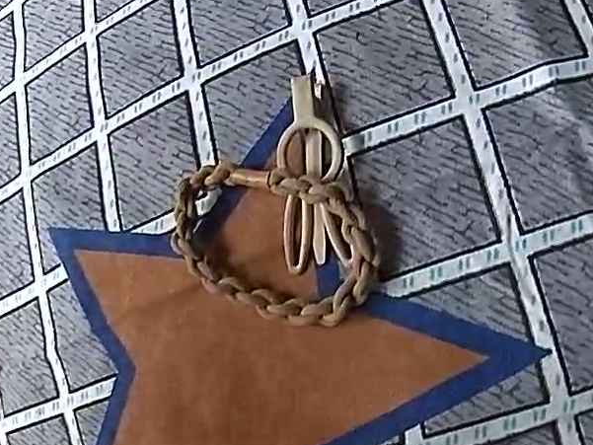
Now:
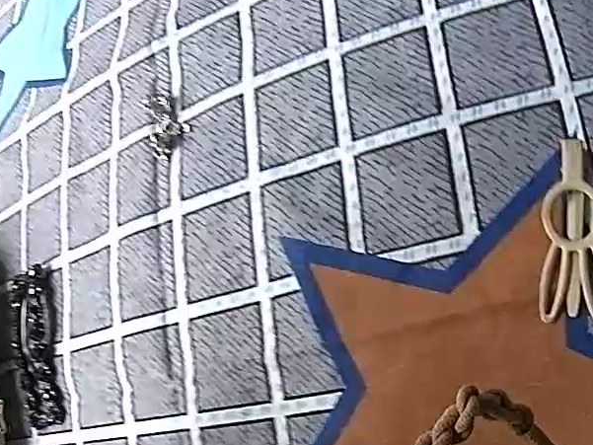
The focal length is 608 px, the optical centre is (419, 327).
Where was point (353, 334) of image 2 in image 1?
[117, 316]
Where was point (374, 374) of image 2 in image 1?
[140, 353]
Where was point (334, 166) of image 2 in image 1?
[91, 147]
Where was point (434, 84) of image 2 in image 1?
[177, 47]
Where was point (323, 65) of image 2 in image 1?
[81, 49]
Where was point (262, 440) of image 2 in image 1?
[58, 437]
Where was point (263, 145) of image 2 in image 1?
[32, 139]
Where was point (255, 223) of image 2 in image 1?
[28, 218]
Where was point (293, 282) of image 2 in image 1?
[62, 272]
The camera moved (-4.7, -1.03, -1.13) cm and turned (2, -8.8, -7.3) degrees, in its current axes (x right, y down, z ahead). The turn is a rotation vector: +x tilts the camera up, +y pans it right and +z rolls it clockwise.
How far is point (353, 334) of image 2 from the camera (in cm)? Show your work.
In image 1: (117, 316)
Lens distortion: too large to triangulate
Depth: about 20.8 cm
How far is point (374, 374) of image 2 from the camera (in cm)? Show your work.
In image 1: (140, 353)
Lens distortion: too large to triangulate
Depth: about 20.5 cm
